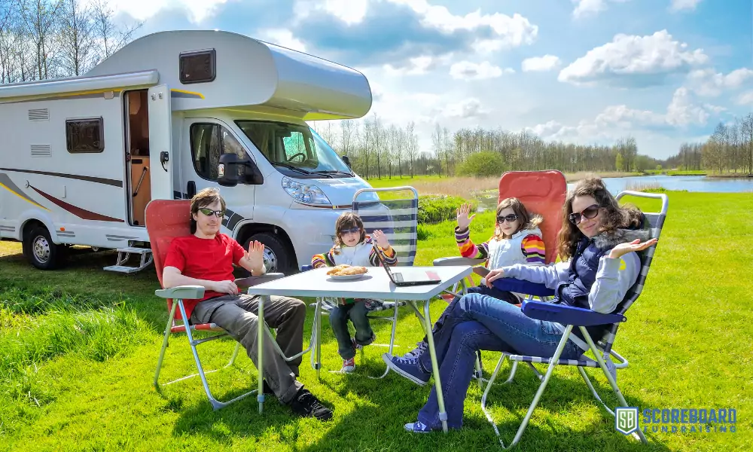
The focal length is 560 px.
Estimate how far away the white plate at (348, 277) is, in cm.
330.3
